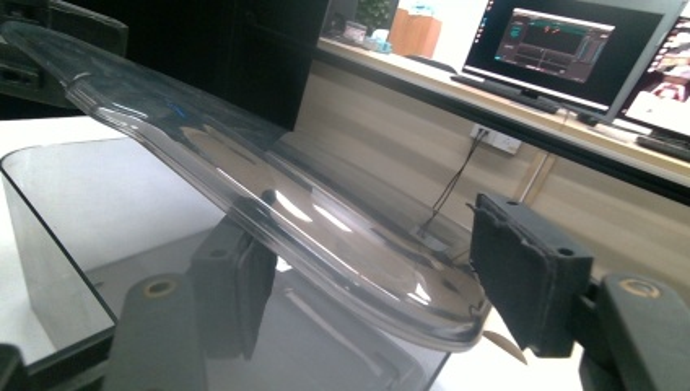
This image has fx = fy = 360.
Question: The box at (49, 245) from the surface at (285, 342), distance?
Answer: approximately 14.8 cm

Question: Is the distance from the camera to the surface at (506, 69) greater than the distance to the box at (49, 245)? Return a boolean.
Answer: true

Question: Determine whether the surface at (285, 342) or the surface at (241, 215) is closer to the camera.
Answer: the surface at (241, 215)

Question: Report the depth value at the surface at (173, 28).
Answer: approximately 123.5 cm

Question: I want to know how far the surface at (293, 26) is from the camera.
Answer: approximately 124.6 cm

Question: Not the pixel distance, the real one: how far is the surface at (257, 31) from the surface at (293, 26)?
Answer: approximately 17.1 cm

